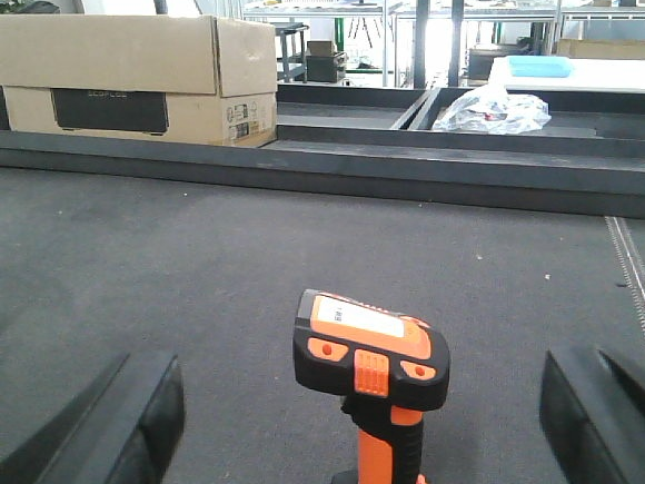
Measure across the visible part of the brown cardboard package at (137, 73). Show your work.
True size ≈ 22.5 cm
Edge pixels: (137, 138), (138, 16)
Apparent size = √((138 − 137)² + (138 − 16)²) = 122 px
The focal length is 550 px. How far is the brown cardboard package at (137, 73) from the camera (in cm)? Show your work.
Depth = focal length × true size ÷ apparent size = 550 × 22.5 ÷ 122 = 101.4 cm
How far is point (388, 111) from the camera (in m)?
1.810
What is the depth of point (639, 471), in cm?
7.9
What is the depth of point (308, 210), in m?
0.938
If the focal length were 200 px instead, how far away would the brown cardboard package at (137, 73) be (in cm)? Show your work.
Depth = focal length × true size ÷ apparent size = 200 × 22.5 ÷ 122 = 36.9 cm
